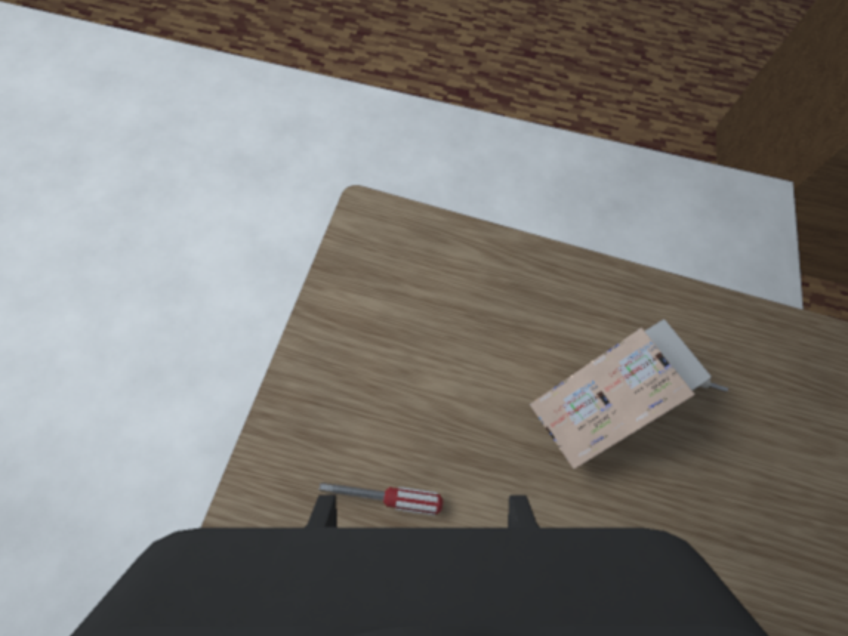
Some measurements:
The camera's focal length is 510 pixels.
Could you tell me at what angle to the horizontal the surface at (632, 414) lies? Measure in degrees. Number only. 35
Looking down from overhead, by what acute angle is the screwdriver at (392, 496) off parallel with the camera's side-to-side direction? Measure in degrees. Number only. 8
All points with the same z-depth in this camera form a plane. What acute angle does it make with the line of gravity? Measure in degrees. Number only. 66
